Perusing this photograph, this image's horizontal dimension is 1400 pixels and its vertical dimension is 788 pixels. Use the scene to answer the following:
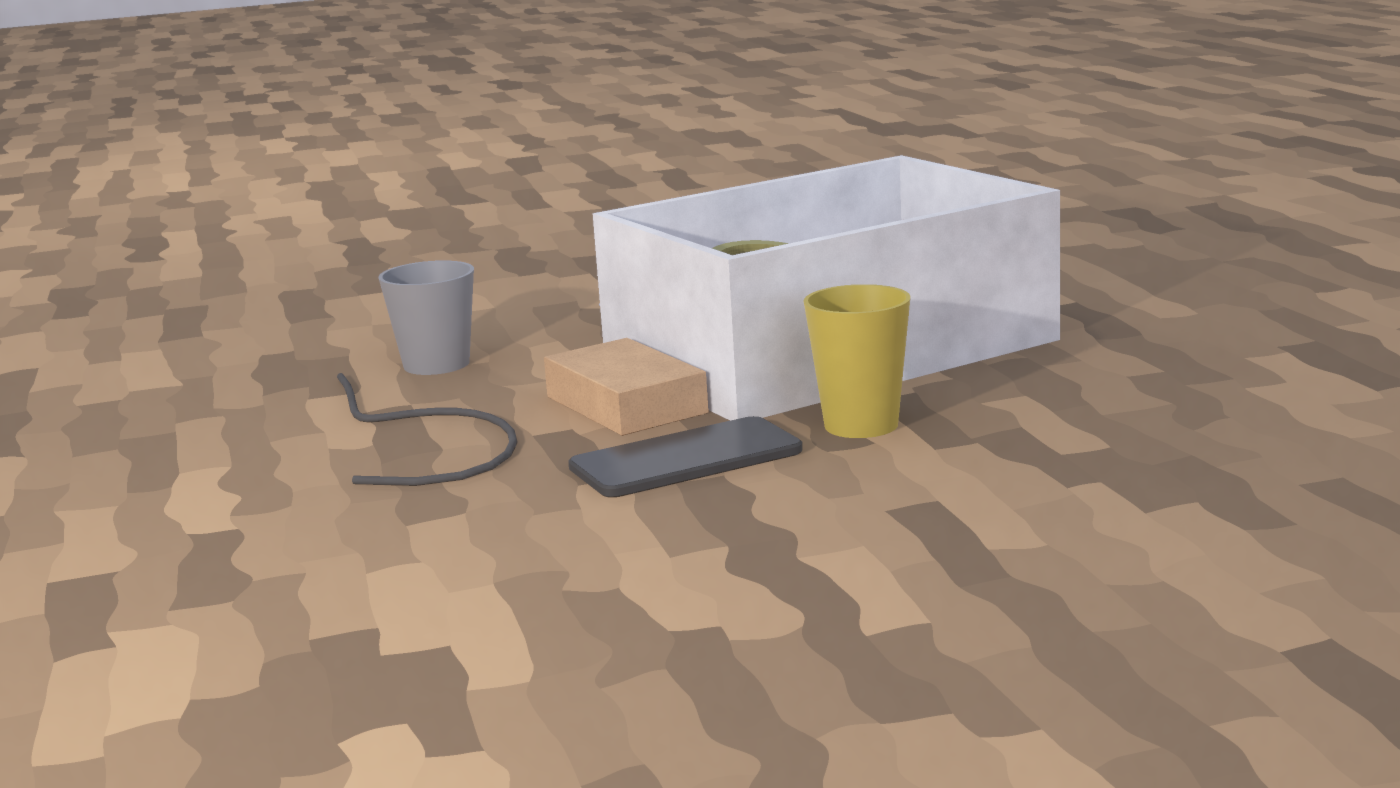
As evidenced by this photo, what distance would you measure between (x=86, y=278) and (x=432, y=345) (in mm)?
569

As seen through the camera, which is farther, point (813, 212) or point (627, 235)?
point (813, 212)

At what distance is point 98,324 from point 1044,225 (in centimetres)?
85.5

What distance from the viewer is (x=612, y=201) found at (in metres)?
2.007

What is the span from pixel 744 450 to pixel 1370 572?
0.405m

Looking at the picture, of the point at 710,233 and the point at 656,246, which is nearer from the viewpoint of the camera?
the point at 656,246

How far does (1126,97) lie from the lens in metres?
2.433

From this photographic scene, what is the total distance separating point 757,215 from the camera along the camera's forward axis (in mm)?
1475

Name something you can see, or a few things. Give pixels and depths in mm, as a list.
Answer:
- cup (430, 314): 1411 mm

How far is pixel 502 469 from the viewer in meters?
1.220

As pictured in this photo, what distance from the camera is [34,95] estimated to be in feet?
10.193

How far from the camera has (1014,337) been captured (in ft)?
4.575

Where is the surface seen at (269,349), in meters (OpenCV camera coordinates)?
(-0.365, -0.038, 1.531)

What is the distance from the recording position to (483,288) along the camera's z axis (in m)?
1.680

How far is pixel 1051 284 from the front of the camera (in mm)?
1401

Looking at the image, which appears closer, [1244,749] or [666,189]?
[1244,749]

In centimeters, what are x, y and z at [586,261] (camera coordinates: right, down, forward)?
(-11.0, -12.9, 175.4)

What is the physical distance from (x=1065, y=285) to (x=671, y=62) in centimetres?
156.1
